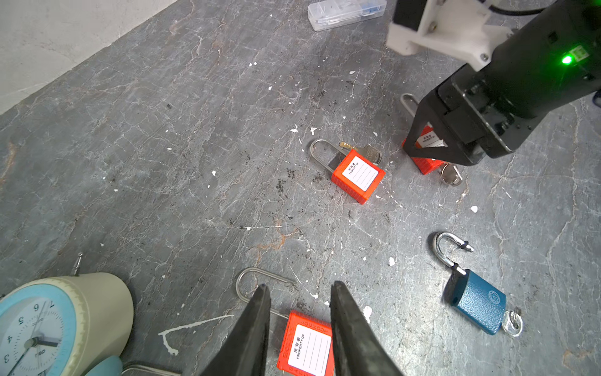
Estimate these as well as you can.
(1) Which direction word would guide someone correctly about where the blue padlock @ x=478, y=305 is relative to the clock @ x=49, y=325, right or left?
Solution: Right
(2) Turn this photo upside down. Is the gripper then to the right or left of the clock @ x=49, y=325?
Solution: Left
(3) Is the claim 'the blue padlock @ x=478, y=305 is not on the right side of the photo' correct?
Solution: No
